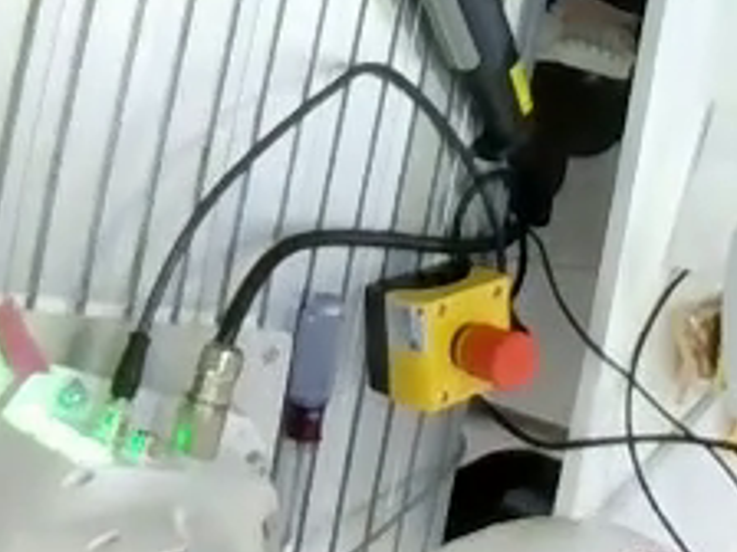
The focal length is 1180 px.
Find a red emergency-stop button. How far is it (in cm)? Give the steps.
Pixel: (495, 356)
Edge pixels: (456, 350), (534, 363)
Size in the image = √((534 − 456)² + (363 − 350)²) = 79 px
Physical size ≈ 4.7 cm
Depth = focal length × physical size ÷ size in the image = 1180 × 4.7 ÷ 79 = 70.2 cm
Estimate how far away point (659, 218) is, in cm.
76.1
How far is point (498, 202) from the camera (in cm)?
75.6
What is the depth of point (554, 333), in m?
0.763
